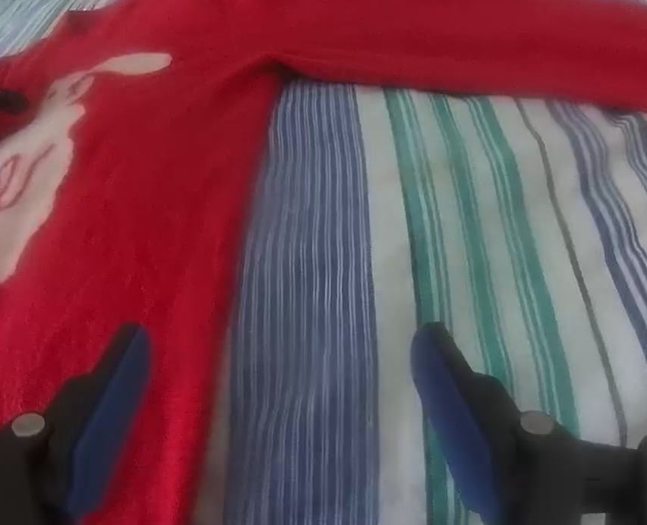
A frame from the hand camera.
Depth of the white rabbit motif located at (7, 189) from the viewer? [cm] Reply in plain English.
The camera sees the white rabbit motif located at (7, 189) at a depth of 24.4 cm.

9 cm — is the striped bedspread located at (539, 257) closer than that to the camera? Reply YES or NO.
NO

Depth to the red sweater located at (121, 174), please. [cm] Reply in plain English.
From the lens, the red sweater located at (121, 174) is about 22.3 cm away.

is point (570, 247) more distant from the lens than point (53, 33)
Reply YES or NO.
NO

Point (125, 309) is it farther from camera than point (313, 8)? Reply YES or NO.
NO

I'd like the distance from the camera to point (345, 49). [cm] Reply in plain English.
The depth of point (345, 49) is 24.6 cm.

